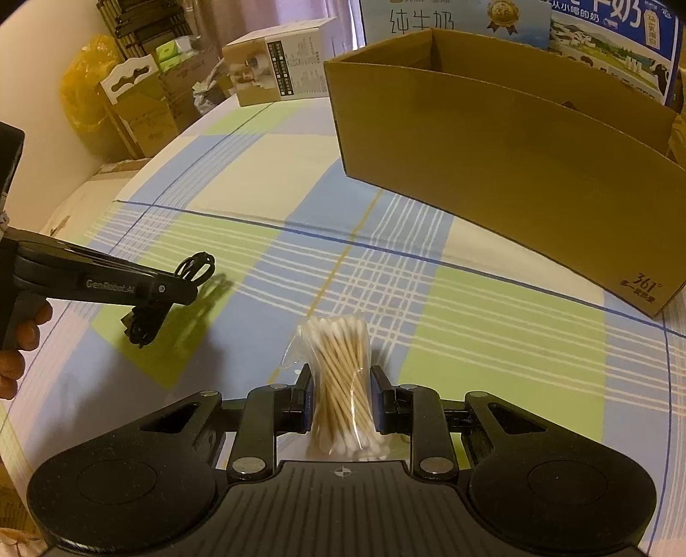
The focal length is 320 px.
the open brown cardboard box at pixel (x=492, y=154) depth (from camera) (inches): 8
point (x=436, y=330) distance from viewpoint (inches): 8
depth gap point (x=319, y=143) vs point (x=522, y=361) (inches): 7
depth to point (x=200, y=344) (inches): 9
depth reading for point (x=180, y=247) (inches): 12
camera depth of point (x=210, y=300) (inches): 10
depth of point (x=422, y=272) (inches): 9
